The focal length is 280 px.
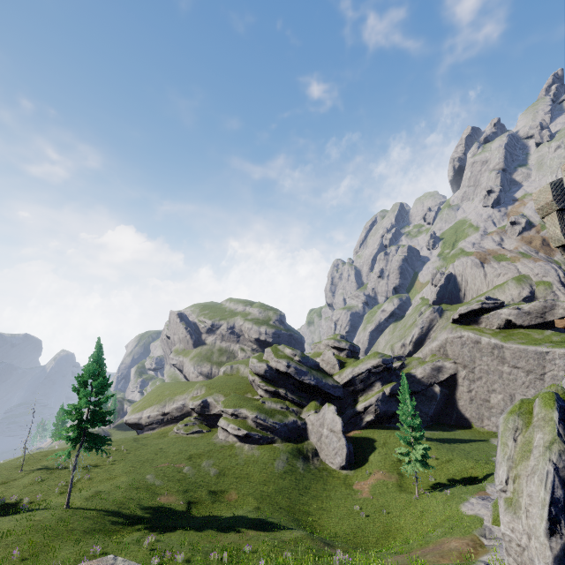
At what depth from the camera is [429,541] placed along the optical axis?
23.1m

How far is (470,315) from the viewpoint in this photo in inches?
2292

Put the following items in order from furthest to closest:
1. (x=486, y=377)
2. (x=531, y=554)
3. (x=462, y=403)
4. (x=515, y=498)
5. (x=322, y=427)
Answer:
(x=462, y=403)
(x=486, y=377)
(x=322, y=427)
(x=515, y=498)
(x=531, y=554)

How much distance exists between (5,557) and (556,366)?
63.6 m

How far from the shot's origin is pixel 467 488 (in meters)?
30.5

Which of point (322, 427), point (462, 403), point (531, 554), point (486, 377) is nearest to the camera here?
point (531, 554)

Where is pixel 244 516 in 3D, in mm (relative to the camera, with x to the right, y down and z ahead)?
(-3900, 23802, 28688)

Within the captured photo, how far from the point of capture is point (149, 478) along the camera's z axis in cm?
3416

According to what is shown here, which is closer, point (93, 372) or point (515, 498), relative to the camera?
point (515, 498)

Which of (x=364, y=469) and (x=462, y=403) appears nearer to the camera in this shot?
(x=364, y=469)

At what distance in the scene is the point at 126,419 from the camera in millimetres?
58188

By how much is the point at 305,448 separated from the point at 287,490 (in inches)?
403

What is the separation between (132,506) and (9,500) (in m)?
13.8

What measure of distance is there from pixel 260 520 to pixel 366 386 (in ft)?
104

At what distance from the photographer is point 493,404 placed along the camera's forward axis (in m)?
49.7

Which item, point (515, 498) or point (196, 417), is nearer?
point (515, 498)

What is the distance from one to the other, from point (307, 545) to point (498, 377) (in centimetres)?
4368

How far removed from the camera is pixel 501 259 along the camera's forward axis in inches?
3051

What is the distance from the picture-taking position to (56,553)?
65.0ft

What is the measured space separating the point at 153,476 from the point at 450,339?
56480 millimetres

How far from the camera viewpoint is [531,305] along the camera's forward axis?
2092 inches

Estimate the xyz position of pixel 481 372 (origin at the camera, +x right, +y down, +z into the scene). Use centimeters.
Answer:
(3649, 1642, 5178)

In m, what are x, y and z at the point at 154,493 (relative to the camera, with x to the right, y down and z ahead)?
(-14.19, 23.37, 31.22)
